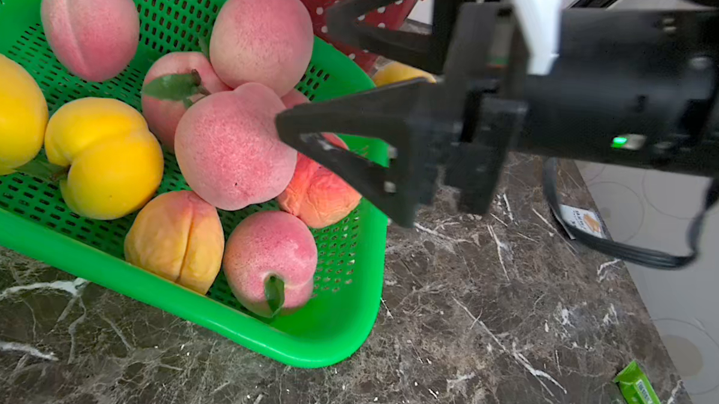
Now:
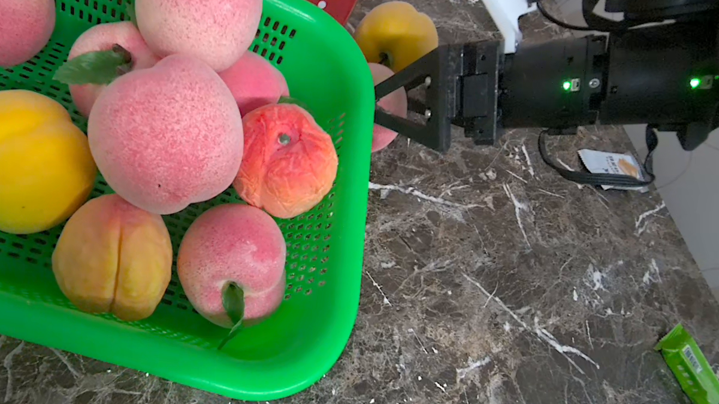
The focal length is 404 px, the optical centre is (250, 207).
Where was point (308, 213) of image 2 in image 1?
[336, 225]
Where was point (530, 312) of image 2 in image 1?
[509, 338]
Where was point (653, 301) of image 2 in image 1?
[612, 340]
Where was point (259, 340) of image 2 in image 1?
[295, 325]
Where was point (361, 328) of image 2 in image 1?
[372, 331]
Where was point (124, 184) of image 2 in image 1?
[206, 180]
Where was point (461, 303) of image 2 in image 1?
[451, 323]
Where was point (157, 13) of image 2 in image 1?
[234, 49]
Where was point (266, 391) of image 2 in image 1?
[307, 359]
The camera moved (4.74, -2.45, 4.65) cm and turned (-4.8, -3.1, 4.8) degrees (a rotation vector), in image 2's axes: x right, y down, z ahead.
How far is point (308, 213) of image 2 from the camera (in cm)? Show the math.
Match in image 1: (336, 225)
Lens distortion: small
With the camera's turn undone = (336, 225) rotated by (4.8, 3.1, -4.8) degrees = (359, 183)
Disparity in x = 359 − 308 = 51 px
Pixels from centre = 359 − 250 = 109 px
Depth = (focal length × move right − pixels from centre × move ahead) / disparity = (404 × 4.74 − 109 × 4.65) / 51 = (1914.96 − 506.85) / 51 = 1408.11 / 51 = 27.6 cm
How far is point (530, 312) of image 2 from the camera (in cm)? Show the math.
Match in image 1: (509, 338)
Lens distortion: small, but non-square pixels can throw off triangulation
Depth ≈ 40.7 cm
